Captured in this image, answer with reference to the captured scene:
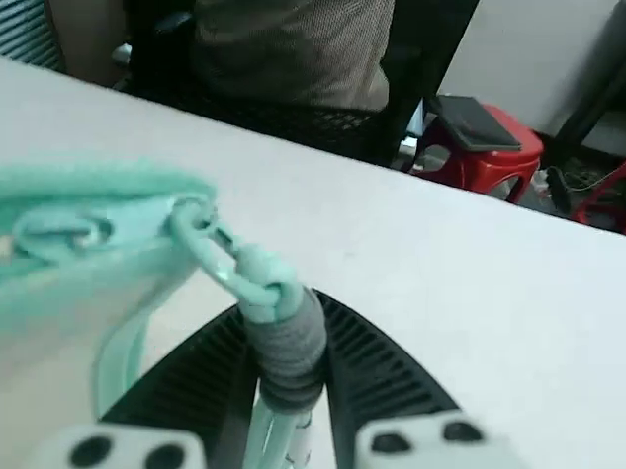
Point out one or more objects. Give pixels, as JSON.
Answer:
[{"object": "red stool", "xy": [484, 173]}]

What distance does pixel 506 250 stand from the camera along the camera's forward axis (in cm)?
41.0

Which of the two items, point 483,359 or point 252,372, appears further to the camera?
point 483,359

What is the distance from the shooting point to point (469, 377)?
307mm

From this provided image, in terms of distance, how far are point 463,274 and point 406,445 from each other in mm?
321

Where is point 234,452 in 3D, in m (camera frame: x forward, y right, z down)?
(0.089, -0.015, 0.043)

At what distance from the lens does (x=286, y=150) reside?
0.435 metres

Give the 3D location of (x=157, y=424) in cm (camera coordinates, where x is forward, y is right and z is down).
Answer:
(8.1, -2.8, 3.4)

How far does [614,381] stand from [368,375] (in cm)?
33.1

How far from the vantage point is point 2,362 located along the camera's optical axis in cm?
25.0

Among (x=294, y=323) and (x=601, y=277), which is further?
(x=601, y=277)

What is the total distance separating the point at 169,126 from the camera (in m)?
0.416

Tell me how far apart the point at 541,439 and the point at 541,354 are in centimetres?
6.8

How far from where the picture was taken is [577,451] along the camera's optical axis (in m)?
0.288

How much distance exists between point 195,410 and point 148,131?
1.203 ft

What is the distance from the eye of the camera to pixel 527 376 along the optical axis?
0.319 m

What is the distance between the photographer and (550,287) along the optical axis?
1.277ft

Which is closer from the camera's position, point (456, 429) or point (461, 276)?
point (456, 429)
